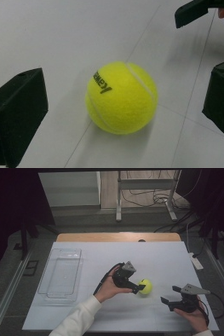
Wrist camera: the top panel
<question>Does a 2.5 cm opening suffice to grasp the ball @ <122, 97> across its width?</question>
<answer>no</answer>
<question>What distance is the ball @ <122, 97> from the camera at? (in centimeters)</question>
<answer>14.4</answer>
